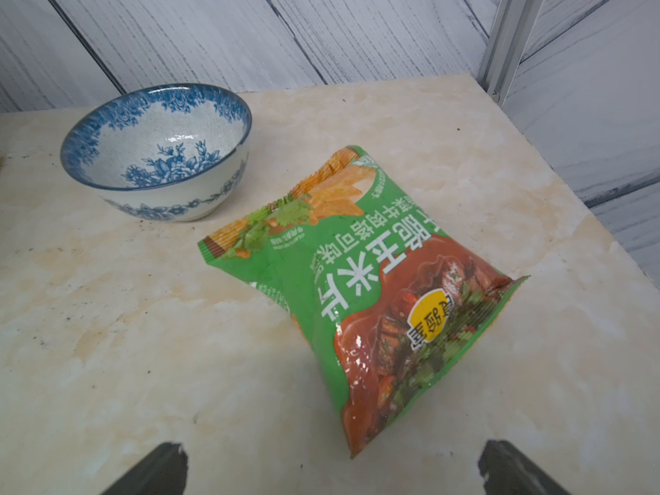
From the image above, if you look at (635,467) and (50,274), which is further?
(50,274)

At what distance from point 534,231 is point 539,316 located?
0.222ft

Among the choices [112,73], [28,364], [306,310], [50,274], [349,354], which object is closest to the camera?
[349,354]

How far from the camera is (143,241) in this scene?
0.735ft

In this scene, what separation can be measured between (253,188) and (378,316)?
6.53 inches

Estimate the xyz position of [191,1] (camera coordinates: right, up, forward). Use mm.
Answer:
(-133, 221, 318)

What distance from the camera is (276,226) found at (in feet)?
0.504

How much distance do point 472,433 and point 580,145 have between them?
0.991 ft

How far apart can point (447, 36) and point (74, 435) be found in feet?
1.493

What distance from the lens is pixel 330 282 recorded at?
0.447ft

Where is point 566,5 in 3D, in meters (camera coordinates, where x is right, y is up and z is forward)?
(0.227, 0.215, 0.309)

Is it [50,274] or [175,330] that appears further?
[50,274]

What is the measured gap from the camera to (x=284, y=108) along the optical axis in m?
0.339

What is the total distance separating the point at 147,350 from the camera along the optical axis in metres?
0.174

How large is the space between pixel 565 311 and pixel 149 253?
270mm

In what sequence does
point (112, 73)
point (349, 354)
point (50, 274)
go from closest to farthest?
point (349, 354)
point (50, 274)
point (112, 73)

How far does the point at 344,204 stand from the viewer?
15.7 centimetres

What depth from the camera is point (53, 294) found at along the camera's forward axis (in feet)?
0.653

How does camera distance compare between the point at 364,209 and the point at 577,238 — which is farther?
the point at 577,238

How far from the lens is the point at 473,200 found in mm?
245

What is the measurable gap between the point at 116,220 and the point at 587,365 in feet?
1.041

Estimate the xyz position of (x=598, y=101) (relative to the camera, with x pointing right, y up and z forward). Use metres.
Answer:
(0.247, 0.125, 0.291)

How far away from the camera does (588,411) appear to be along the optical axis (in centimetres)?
15.0
